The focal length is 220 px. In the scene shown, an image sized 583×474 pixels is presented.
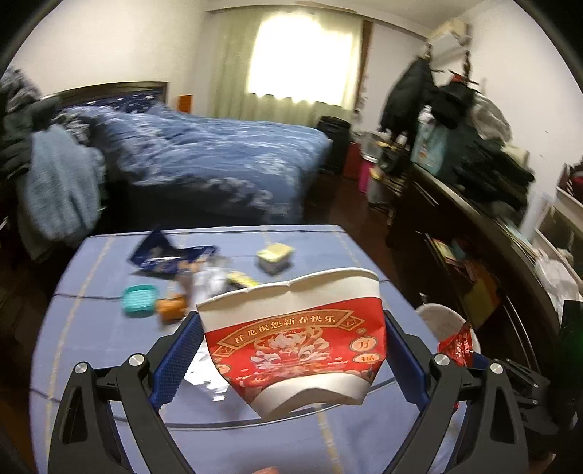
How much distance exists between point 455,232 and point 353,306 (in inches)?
35.51

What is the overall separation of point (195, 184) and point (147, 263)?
317 mm

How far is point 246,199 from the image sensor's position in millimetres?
577

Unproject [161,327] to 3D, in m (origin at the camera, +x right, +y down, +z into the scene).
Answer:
(-0.174, 0.105, 0.261)

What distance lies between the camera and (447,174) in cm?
77.0

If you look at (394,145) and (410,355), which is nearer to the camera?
(410,355)

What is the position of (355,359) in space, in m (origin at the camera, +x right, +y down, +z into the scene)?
(0.030, 0.047, 0.086)

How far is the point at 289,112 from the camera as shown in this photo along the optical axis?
105.40 inches

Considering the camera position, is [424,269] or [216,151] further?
[424,269]

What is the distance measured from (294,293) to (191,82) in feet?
12.21

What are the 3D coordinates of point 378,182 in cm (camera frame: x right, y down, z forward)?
(86.6, -65.2, 195.2)

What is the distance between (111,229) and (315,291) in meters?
0.86

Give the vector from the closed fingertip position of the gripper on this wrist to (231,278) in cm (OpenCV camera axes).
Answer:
(-9.1, 0.9, 22.2)

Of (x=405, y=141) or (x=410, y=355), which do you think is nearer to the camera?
(x=410, y=355)

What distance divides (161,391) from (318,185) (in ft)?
8.12

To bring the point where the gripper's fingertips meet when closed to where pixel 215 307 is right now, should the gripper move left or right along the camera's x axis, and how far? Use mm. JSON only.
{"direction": "left", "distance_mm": 36}

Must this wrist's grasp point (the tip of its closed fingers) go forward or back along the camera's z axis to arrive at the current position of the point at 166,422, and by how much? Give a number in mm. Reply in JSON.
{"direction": "forward", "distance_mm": 32}

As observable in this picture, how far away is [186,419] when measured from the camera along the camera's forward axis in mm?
174

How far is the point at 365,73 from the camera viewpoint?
7.113ft

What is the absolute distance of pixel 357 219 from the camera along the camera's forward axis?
1.87 meters

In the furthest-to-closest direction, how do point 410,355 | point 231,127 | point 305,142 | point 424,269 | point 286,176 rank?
point 231,127 > point 305,142 > point 424,269 > point 286,176 > point 410,355

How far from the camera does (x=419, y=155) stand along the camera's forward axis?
1.06 m

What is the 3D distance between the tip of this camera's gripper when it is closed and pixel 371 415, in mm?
220

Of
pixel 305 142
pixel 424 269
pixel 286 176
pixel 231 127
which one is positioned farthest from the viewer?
pixel 231 127

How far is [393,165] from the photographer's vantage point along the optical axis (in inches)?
61.84

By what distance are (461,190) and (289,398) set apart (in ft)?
3.18

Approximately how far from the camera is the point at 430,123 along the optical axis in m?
0.89
